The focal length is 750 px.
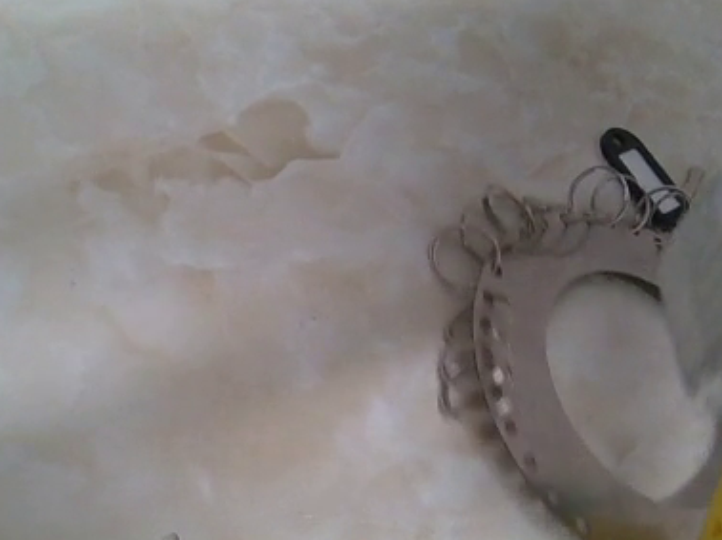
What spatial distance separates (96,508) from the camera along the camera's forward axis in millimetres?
174

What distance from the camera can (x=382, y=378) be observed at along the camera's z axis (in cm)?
22.3

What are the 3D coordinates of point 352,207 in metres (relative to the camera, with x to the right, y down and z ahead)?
(-0.003, -0.020, 0.246)

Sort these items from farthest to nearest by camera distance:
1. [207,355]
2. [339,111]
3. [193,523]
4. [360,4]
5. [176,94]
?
[360,4] → [339,111] → [176,94] → [207,355] → [193,523]

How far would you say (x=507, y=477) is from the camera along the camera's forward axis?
225mm

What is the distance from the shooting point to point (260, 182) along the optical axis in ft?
0.773

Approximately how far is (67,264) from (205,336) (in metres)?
0.041

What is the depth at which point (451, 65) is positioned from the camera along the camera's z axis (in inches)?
11.63

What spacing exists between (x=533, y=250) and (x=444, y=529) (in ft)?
0.354

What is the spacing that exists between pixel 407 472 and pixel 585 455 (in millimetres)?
66

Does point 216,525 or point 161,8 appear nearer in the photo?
point 216,525

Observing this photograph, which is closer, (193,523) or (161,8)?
(193,523)

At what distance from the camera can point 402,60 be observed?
11.23 inches

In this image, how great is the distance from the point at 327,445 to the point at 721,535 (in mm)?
109

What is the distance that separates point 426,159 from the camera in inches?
10.59

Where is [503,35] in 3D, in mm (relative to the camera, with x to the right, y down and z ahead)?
(57, -94, 316)

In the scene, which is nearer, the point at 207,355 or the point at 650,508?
the point at 207,355

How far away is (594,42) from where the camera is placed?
13.42 inches

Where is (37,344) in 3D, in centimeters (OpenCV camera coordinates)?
(-8.2, 1.9, 18.6)

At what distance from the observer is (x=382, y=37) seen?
286mm

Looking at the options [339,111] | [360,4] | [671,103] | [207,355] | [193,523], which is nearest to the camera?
[193,523]

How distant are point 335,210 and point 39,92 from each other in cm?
9.4
